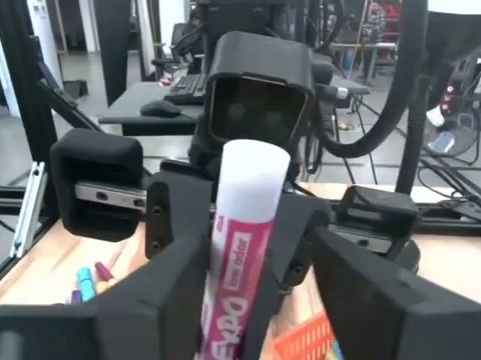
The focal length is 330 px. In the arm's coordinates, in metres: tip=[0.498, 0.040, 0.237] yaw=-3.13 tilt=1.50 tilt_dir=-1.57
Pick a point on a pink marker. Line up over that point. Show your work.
Pink marker: at (254, 166)
Going straight down, the gripper lands at: (251, 302)
Offset right in the image ~ -0.004 m
Offset up in the image ~ -0.008 m, ignoring height (the point only appears above the landing spot because of the viewpoint)
Image right, in the arm's axes = (cos(yaw), sin(yaw)) = (cos(-3.13), sin(-3.13)) = (-1.000, -0.012)
Image up, in the arm's axes = (-sin(yaw), cos(yaw)) = (0.012, -1.000)
Move = offset right * image right + offset up * image up = -0.004 * (-1.000, -0.012) + (-0.008) * (0.012, -1.000) = (0.004, 0.008) m
New position = tip + move = (0.498, 0.040) + (0.004, 0.008) = (0.502, 0.048) m
Distance to move = sqrt(0.004**2 + 0.008**2) = 0.009 m
Lined up before the move (within 0.02 m)? 0.009 < 0.02, so yes
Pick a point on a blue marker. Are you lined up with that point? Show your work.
Blue marker: at (84, 276)
Going straight down, the gripper lands at: (251, 302)
Offset right in the image ~ -0.182 m
Offset up in the image ~ 0.236 m
Image right, in the arm's axes = (cos(yaw), sin(yaw)) = (cos(-3.13), sin(-3.13)) = (-1.000, -0.012)
Image up, in the arm's axes = (-sin(yaw), cos(yaw)) = (0.012, -1.000)
Move = offset right * image right + offset up * image up = -0.182 * (-1.000, -0.012) + 0.236 * (0.012, -1.000) = (0.185, -0.234) m
New position = tip + move = (0.498, 0.040) + (0.185, -0.234) = (0.683, -0.194) m
Distance to move = sqrt(0.185**2 + (-0.234)**2) = 0.298 m
Lined up (within 0.02 m)? 0.298 >= 0.02, so no
